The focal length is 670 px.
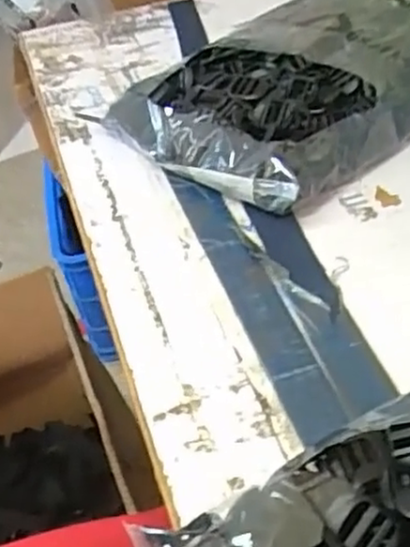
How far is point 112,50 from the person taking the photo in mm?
864

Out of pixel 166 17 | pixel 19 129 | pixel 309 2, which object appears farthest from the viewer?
pixel 19 129

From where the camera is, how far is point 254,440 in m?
0.43

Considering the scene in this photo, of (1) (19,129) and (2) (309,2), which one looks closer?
(2) (309,2)

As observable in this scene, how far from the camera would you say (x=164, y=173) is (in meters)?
0.65

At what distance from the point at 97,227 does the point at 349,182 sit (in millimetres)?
232

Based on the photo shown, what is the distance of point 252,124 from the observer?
62.1cm

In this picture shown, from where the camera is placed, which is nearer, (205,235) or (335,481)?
(335,481)

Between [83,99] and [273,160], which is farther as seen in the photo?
[83,99]

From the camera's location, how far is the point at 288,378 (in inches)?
18.25

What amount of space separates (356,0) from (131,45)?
28.9 cm

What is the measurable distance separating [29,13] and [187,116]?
0.83 metres

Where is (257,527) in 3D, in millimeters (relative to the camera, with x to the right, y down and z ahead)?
(28, 134, 348)

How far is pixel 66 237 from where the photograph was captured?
4.034 feet

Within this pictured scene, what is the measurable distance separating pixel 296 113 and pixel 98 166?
208 millimetres

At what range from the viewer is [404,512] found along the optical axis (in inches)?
13.49

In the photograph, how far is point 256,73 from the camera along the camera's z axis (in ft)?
2.18

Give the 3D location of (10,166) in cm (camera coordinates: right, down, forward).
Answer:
(-55.1, -30.4, 195.1)

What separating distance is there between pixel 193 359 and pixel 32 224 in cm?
130.6

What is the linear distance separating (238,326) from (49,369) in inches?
25.52

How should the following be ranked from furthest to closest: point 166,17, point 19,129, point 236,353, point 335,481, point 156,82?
point 19,129 > point 166,17 > point 156,82 > point 236,353 > point 335,481

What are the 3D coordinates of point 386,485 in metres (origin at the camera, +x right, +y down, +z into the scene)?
(0.098, 0.115, 0.357)

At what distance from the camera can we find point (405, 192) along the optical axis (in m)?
0.65
